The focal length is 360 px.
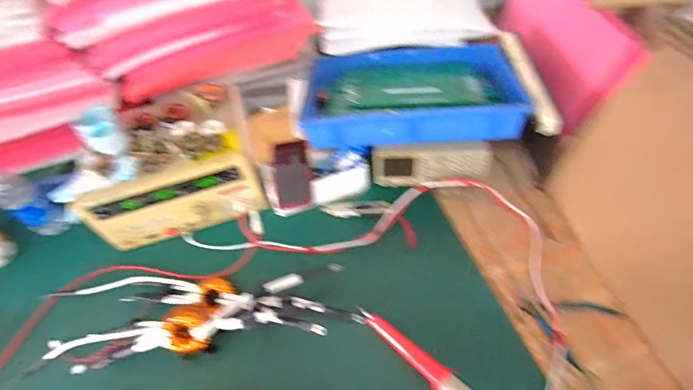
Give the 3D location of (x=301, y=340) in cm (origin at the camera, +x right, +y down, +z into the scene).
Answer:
(-7.7, 25.0, 62.3)

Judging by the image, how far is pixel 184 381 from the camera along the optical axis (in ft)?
2.001

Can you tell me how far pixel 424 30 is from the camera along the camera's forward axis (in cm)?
85.7

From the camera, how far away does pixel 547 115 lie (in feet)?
2.056

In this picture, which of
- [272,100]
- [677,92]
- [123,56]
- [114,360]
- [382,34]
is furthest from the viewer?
[272,100]

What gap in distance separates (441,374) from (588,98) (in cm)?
56.2

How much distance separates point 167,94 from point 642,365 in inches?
40.90

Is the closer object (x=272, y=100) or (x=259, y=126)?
(x=259, y=126)

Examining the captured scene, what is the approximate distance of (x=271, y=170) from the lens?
0.785 m

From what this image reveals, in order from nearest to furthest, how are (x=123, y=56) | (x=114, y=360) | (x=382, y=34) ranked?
(x=114, y=360)
(x=123, y=56)
(x=382, y=34)

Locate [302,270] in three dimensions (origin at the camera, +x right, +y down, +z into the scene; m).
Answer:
(-0.088, 0.149, 0.718)

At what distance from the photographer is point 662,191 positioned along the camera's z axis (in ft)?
2.040

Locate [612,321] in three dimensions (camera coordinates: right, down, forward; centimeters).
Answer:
(44.0, 20.9, 60.1)

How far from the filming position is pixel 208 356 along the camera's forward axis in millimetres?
630

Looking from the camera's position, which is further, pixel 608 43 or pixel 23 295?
pixel 23 295

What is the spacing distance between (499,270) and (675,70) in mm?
407

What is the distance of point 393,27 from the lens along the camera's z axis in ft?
2.840

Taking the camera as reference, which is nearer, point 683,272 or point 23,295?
point 683,272

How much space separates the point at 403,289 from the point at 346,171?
270 mm

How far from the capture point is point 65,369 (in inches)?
24.51

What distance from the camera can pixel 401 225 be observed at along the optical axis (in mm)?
726

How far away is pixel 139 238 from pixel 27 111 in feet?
1.410

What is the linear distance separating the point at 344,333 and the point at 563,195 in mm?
533
